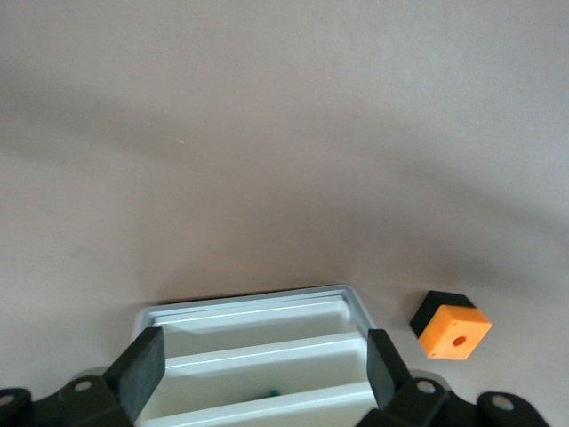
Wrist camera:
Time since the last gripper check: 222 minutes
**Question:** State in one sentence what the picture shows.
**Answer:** A black two-fingered gripper is over a pale surface with a white divided tray and a small orange and black block.

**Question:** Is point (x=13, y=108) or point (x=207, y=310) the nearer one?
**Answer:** point (x=13, y=108)

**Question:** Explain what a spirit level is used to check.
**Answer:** A spirit level is used to check whether a surface is horizontal or vertical.

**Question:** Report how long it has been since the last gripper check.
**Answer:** It has been 222 minutes since the last gripper check.

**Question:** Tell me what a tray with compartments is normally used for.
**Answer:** Holding and sorting small items

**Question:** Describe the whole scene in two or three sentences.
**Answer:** A plain, pale surface with soft shadows fills most of the view. At the bottom, a white tray with long compartments sits between two black gripper fingers. An orange and black block with a round mark on its orange part lies to the right of the tray.

